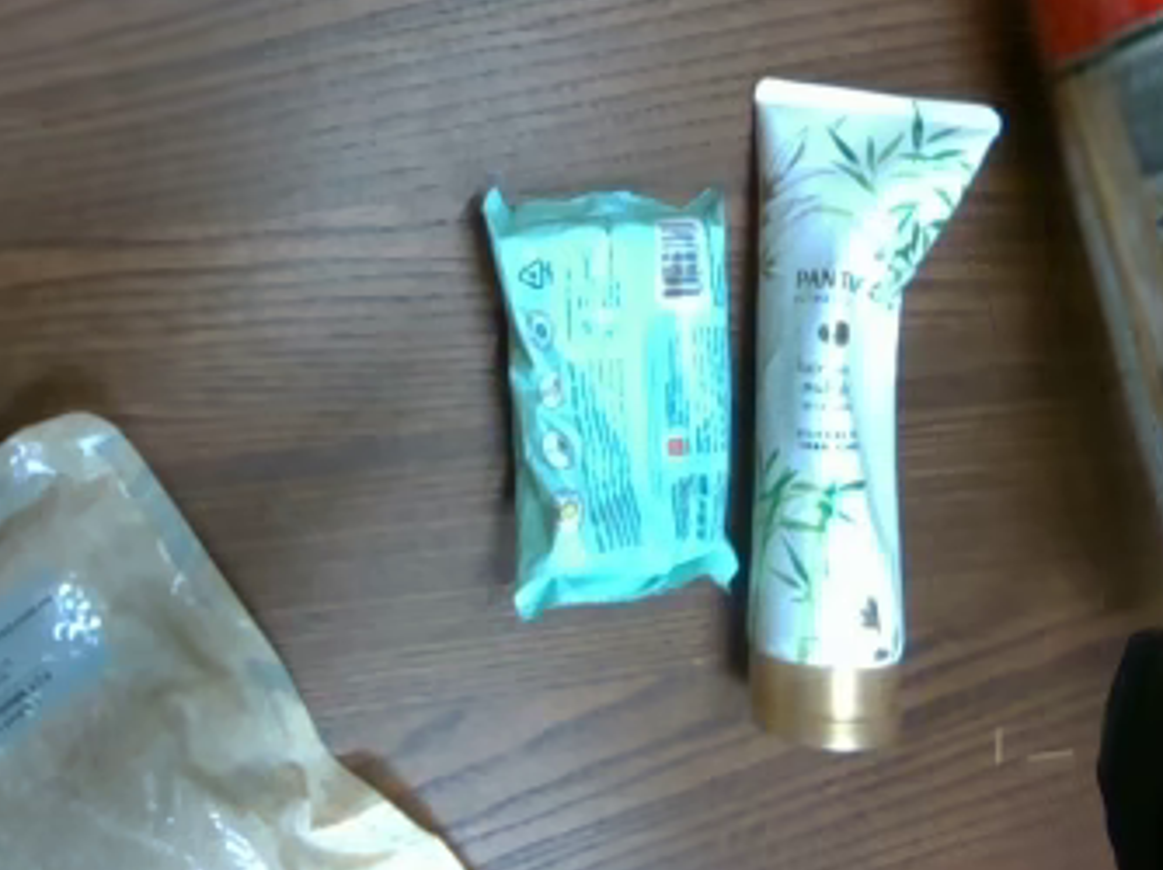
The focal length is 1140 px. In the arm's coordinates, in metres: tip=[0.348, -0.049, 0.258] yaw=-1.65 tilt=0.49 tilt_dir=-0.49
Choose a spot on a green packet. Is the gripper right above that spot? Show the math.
Green packet: pixel (607, 255)
Going straight down, the gripper lands at: (311, 387)
Offset right in the image ~ 0.087 m
Offset up in the image ~ 0.042 m
Image right, in the arm's axes = (cos(yaw), sin(yaw)) = (cos(-1.65), sin(-1.65)) = (-0.079, -0.997)
Image up, in the arm's axes = (-sin(yaw), cos(yaw)) = (0.997, -0.079)
Move = offset right * image right + offset up * image up = 0.087 * (-0.079, -0.997) + 0.042 * (0.997, -0.079) = (0.035, -0.090) m
Target = tip + move = (0.348, -0.049) + (0.035, -0.090) = (0.383, -0.139) m
Length of the move = sqrt(0.035**2 + (-0.090)**2) = 0.097 m
Lined up (within 0.02 m)? 0.097 >= 0.02, so no
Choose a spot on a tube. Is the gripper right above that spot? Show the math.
Tube: pixel (872, 154)
Going straight down, the gripper lands at: (311, 387)
Offset right in the image ~ 0.174 m
Offset up in the image ~ 0.076 m
Image right, in the arm's axes = (cos(yaw), sin(yaw)) = (cos(-1.65), sin(-1.65)) = (-0.079, -0.997)
Image up, in the arm's axes = (-sin(yaw), cos(yaw)) = (0.997, -0.079)
Move = offset right * image right + offset up * image up = 0.174 * (-0.079, -0.997) + 0.076 * (0.997, -0.079) = (0.062, -0.179) m
Target = tip + move = (0.348, -0.049) + (0.062, -0.179) = (0.410, -0.228) m
Length of the move = sqrt(0.062**2 + (-0.179)**2) = 0.189 m
Lined up (within 0.02 m)? 0.189 >= 0.02, so no
